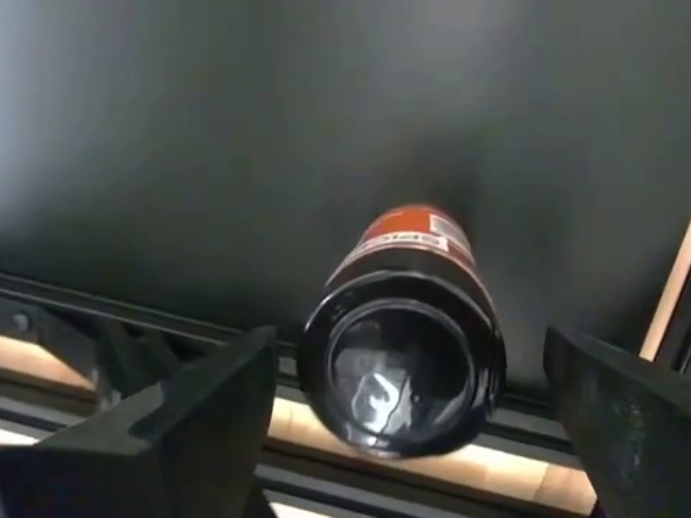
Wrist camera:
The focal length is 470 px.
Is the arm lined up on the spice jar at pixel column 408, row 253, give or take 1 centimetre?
no
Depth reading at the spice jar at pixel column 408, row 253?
approx. 10.4 centimetres
